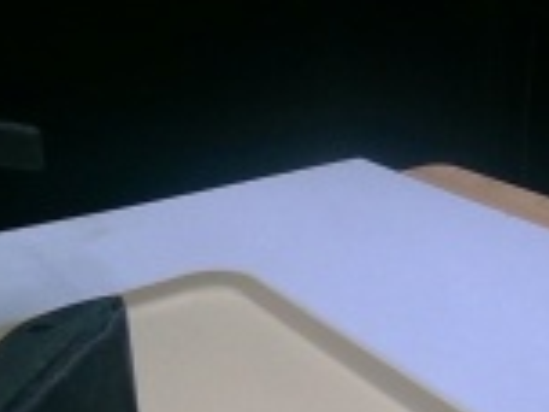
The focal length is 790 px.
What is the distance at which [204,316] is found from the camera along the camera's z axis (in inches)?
17.96

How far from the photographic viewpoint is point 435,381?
0.376 metres

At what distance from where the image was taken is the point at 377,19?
1184 mm

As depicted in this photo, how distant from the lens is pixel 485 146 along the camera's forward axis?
1400 millimetres

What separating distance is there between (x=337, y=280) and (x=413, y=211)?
14.0 centimetres

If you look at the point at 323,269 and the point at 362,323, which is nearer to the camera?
the point at 362,323

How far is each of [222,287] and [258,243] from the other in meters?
0.081

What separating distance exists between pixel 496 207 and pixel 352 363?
0.323 m

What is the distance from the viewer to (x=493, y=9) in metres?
1.335

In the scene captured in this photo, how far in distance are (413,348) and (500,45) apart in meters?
1.054

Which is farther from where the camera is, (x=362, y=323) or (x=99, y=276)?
(x=99, y=276)

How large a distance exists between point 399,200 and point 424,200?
20 mm

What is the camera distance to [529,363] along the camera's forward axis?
384mm

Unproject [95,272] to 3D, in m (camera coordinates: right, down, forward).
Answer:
(-0.112, 0.044, 0.529)

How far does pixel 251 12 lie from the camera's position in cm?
106.5

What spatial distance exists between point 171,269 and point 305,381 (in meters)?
0.174

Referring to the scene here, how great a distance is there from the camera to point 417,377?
0.353m

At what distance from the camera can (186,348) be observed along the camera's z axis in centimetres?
42.4

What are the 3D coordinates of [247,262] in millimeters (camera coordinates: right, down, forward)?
(-16, 38, 532)

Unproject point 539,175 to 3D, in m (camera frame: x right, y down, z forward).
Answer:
(0.601, -0.071, 1.719)
